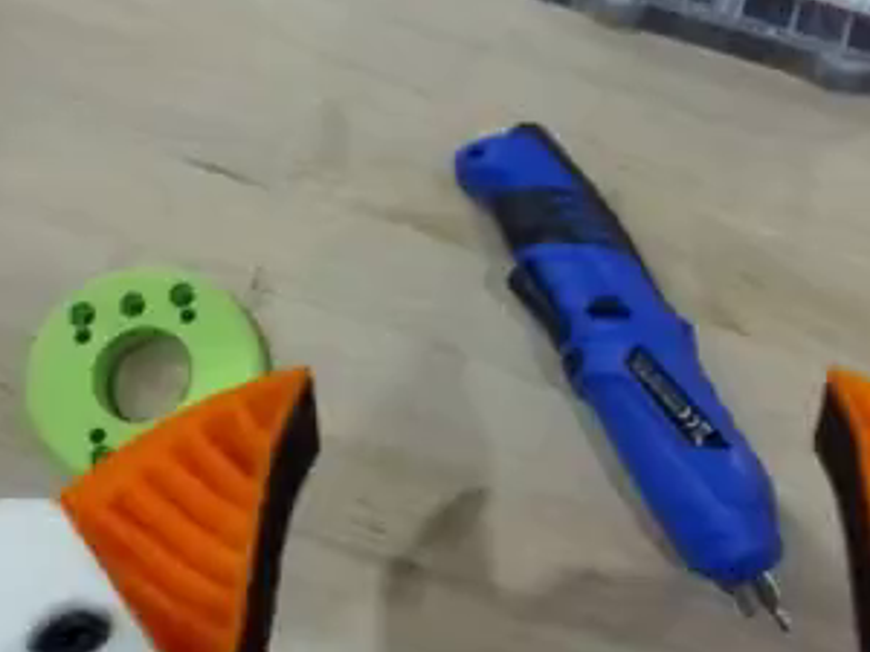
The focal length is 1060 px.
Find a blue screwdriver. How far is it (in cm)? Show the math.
Location: (630, 378)
Endpoints: (592, 407), (695, 343)
Apparent size = sqrt((695 - 592)^2 + (407 - 343)^2) = 121 px
Physical size ≈ 4.5 cm
Depth = focal length * physical size / apparent size = 1060 * 4.5 / 121 = 39.4 cm
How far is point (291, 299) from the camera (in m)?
0.44
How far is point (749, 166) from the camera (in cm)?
47.3
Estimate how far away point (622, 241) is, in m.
0.41
